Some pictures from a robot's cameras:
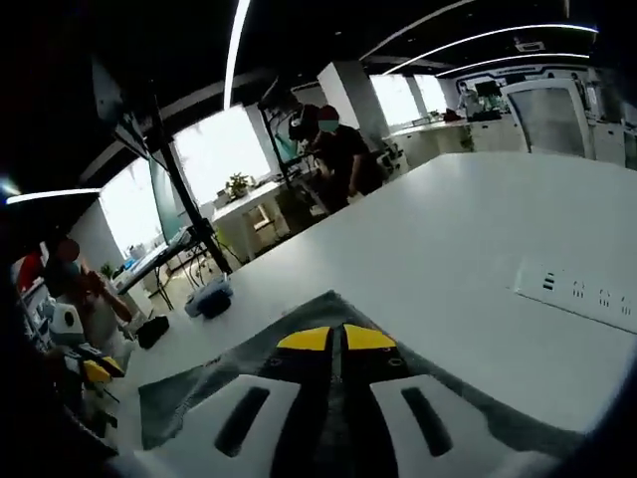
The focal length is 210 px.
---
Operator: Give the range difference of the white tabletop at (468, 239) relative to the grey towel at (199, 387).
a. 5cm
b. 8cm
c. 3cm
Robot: b
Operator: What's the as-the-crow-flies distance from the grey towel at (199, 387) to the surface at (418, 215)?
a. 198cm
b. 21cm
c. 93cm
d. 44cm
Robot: d
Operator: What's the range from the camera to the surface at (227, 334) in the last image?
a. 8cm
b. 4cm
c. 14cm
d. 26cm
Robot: d
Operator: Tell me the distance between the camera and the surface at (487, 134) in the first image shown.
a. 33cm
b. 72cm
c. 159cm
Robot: c
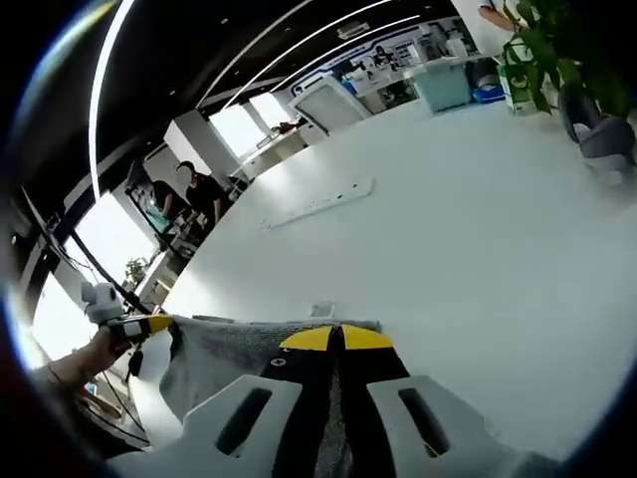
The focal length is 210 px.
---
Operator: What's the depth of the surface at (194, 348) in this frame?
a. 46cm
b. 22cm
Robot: b
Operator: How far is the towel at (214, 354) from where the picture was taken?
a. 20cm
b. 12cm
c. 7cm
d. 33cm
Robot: a
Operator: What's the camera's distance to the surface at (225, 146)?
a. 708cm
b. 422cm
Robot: b
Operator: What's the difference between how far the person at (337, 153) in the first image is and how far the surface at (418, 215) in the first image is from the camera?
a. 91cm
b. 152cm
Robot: b
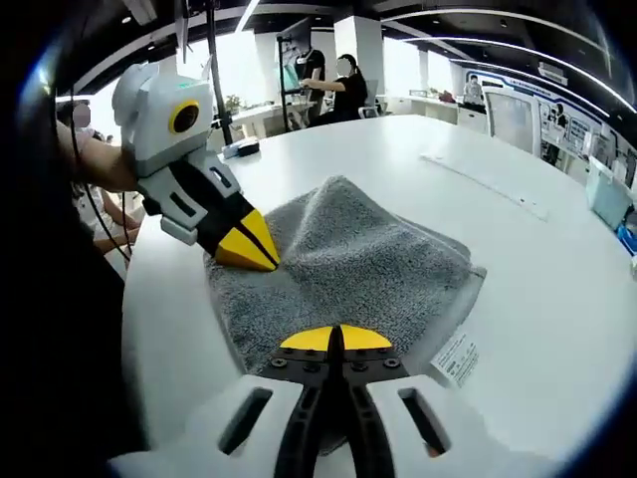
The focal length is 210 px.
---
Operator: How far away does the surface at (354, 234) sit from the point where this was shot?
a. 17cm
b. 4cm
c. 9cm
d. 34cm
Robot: a
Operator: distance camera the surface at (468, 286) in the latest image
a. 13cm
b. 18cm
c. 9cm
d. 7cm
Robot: a
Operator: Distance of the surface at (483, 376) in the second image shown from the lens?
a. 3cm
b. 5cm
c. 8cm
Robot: c
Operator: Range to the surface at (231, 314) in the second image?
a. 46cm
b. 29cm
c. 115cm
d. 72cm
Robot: b
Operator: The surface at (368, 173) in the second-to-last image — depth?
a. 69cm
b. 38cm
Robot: b
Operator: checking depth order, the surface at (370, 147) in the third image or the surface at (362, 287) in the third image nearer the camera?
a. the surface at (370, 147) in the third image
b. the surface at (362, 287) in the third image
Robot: b
